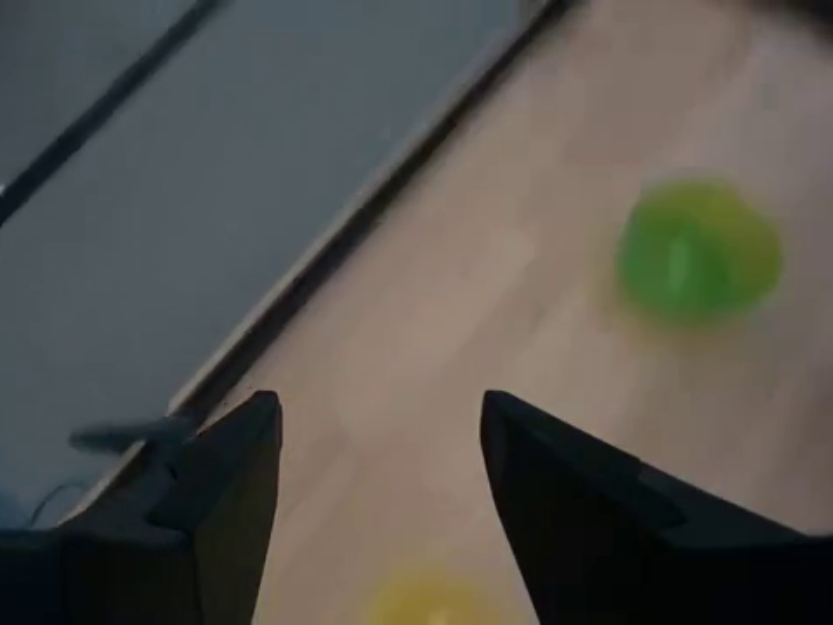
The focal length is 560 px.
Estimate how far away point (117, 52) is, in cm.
149.5
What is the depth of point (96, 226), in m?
1.334
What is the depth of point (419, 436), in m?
0.452
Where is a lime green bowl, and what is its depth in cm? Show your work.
Position in the image: (700, 261)
Edges: (700, 181), (700, 320)
Apparent size = 320 − 181 = 139 px
Real size ≈ 11.7 cm
Depth = focal length × real size / apparent size = 560 × 11.7 / 139 = 47.1 cm
